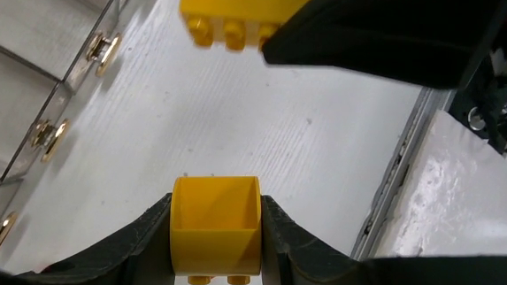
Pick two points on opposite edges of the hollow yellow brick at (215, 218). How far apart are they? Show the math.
Physical span ≈ 3.6 cm
Edge pixels: (215, 177), (215, 275)
Apparent span = 275 − 177 = 98 px
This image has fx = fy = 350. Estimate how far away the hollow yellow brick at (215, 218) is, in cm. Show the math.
Depth = focal length × physical span ÷ apparent span = 350 × 3.6 ÷ 98 = 12.9 cm
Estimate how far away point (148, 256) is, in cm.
9.1
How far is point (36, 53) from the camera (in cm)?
29.0
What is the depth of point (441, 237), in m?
0.429
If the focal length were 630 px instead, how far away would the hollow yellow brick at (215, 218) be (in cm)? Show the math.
Depth = focal length × physical span ÷ apparent span = 630 × 3.6 ÷ 98 = 23.1 cm
